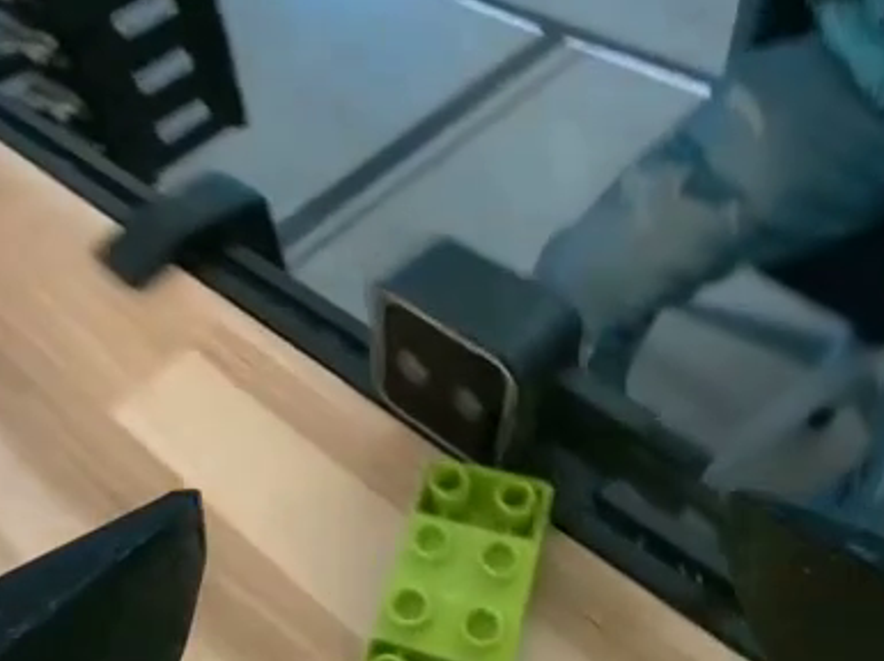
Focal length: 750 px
How far must the end effector travel sideways and vertically to aim directly at the lime-green block at pixel x=453, y=595, in millimeters? 1 mm left, then 41 mm down
Is the lime-green block at pixel x=453, y=595 beyond where the jaws end up after a 60 mm advance along their pointing direction? (yes/no) No
